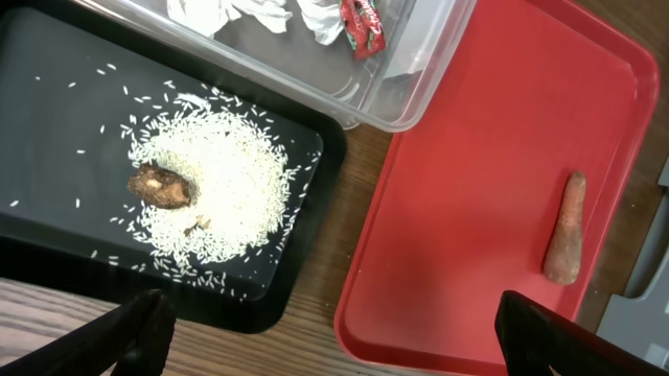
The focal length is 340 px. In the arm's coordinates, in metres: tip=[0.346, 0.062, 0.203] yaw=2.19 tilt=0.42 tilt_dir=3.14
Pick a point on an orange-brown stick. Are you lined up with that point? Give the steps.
Orange-brown stick: pixel (560, 262)
Where the gripper would land: (273, 200)
Gap right in the image ~ 0.310 m
Gap up in the image ~ -0.076 m
Image right, in the arm's axes = (cos(yaw), sin(yaw)) = (cos(2.19), sin(2.19)) = (-0.580, 0.814)
Image up, in the arm's axes = (-sin(yaw), cos(yaw)) = (-0.814, -0.580)
Move = gap right * image right + gap up * image up = 0.310 * (-0.580, 0.814) + (-0.076) * (-0.814, -0.580) = (-0.118, 0.296) m
Target = tip + move = (0.346, 0.062) + (-0.118, 0.296) = (0.228, 0.358) m
Distance to move = sqrt((-0.118)**2 + 0.296**2) = 0.319 m
Lined up (within 0.02 m)? 0.319 >= 0.02, so no
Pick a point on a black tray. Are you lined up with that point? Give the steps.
Black tray: pixel (54, 114)
Where the gripper would land: (273, 200)
Gap right in the image ~ -0.159 m
Gap up in the image ~ 0.070 m
Image right, in the arm's axes = (cos(yaw), sin(yaw)) = (cos(2.19), sin(2.19)) = (-0.580, 0.814)
Image up, in the arm's axes = (-sin(yaw), cos(yaw)) = (-0.814, -0.580)
Move = gap right * image right + gap up * image up = -0.159 * (-0.580, 0.814) + 0.070 * (-0.814, -0.580) = (0.035, -0.170) m
Target = tip + move = (0.346, 0.062) + (0.035, -0.170) = (0.381, -0.108) m
Distance to move = sqrt(0.035**2 + (-0.170)**2) = 0.174 m
Lined up (within 0.02 m)? 0.174 >= 0.02, so no
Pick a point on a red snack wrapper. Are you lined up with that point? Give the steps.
Red snack wrapper: pixel (359, 34)
Where the gripper would land: (273, 200)
Gap right in the image ~ 0.064 m
Gap up in the image ~ 0.133 m
Image right, in the arm's axes = (cos(yaw), sin(yaw)) = (cos(2.19), sin(2.19)) = (-0.580, 0.814)
Image up, in the arm's axes = (-sin(yaw), cos(yaw)) = (-0.814, -0.580)
Move = gap right * image right + gap up * image up = 0.064 * (-0.580, 0.814) + 0.133 * (-0.814, -0.580) = (-0.145, -0.025) m
Target = tip + move = (0.346, 0.062) + (-0.145, -0.025) = (0.201, 0.037) m
Distance to move = sqrt((-0.145)**2 + (-0.025)**2) = 0.147 m
Lined up (within 0.02 m)? 0.147 >= 0.02, so no
